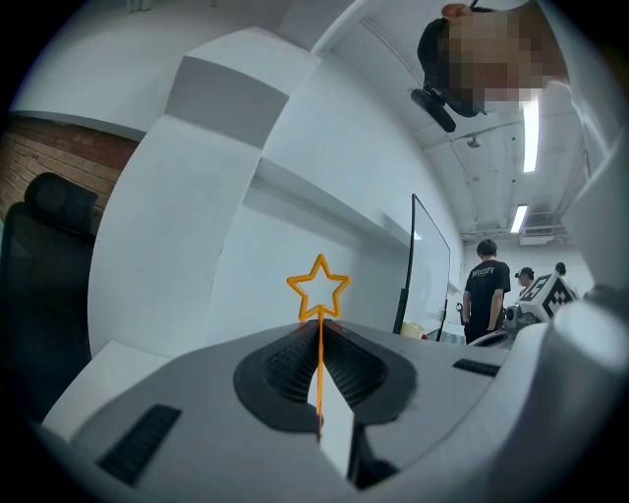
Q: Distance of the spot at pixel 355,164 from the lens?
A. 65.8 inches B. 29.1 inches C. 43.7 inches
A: B. 29.1 inches
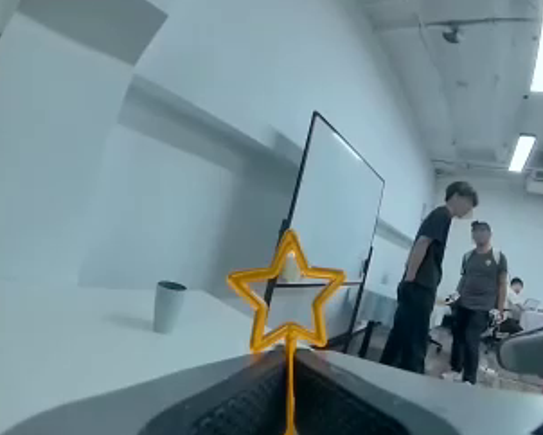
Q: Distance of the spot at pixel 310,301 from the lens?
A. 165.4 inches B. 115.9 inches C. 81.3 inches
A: C. 81.3 inches
